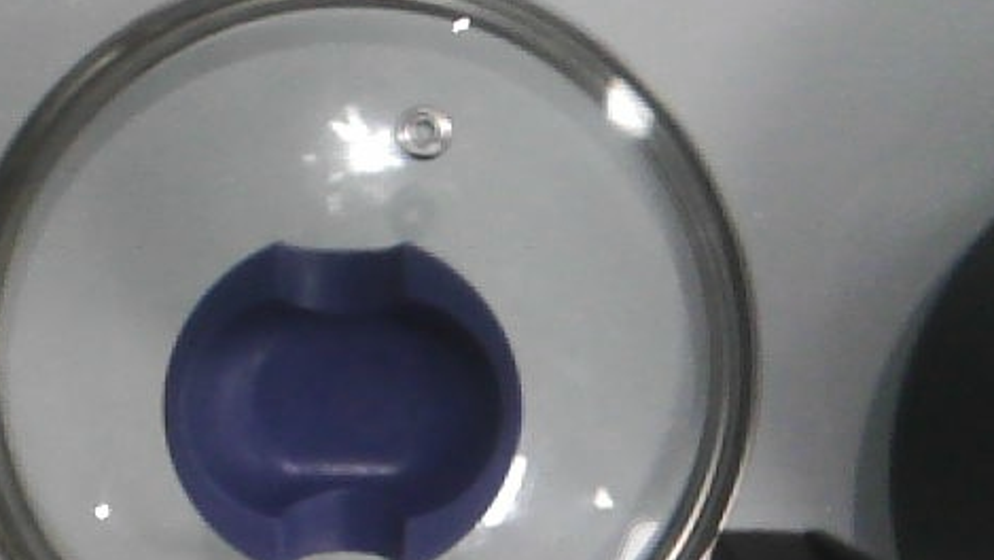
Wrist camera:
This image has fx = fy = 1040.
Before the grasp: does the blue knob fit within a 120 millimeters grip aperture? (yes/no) Yes
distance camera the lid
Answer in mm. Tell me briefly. From where the picture was taken, the lid is about 186 millimeters away.
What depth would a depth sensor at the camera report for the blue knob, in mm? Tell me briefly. The depth of the blue knob is 186 millimeters.
